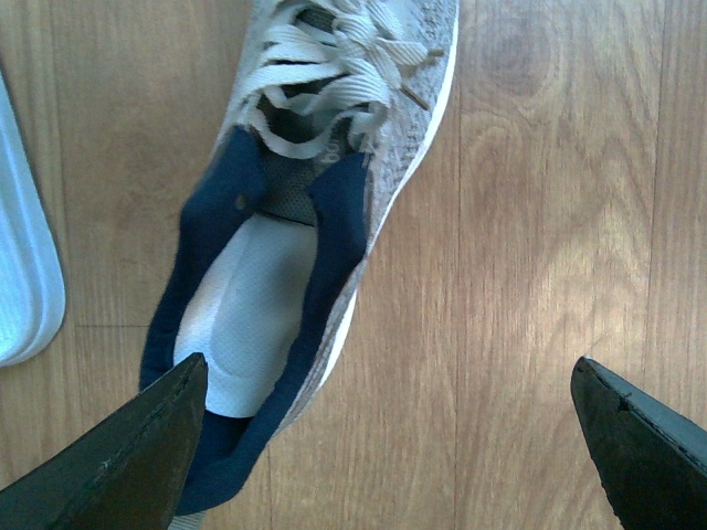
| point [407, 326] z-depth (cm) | 24 |
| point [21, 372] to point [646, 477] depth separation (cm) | 17 |
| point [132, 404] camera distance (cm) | 8 |
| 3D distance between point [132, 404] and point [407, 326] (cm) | 18 |
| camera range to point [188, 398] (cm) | 9 |
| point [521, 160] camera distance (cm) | 24 |
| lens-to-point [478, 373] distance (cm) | 25 |
